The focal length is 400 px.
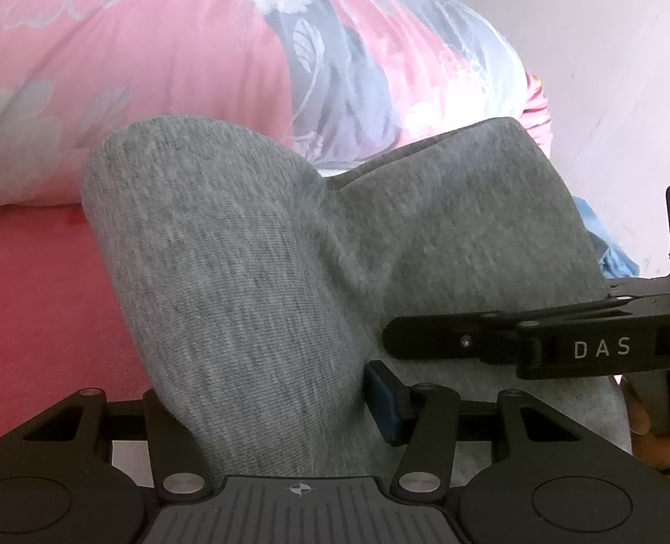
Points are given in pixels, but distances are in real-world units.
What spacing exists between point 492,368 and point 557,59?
5.540 ft

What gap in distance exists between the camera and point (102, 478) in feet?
0.174

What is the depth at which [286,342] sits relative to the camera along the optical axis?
98 mm

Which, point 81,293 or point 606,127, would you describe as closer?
point 81,293

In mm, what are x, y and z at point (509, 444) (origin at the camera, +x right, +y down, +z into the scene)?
(36, 35, 70)

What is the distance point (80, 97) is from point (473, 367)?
0.942ft

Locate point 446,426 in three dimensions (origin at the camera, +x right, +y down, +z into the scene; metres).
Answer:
(0.025, 0.034, 0.081)

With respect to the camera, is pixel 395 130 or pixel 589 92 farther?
pixel 589 92

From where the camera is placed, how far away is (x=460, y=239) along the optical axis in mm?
165

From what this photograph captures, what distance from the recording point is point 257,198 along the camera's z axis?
0.367 feet

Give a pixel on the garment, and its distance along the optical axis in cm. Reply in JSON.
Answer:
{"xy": [247, 297], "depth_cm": 9.6}

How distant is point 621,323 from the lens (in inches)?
4.34

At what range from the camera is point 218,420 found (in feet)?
0.265

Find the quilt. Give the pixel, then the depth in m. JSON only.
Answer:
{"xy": [88, 57], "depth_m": 0.204}

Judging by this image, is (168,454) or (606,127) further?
(606,127)

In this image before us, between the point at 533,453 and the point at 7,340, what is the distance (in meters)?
0.254

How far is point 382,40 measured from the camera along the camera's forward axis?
0.429 metres

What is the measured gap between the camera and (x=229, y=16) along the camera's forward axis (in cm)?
28.2

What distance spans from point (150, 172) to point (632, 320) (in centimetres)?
16.2
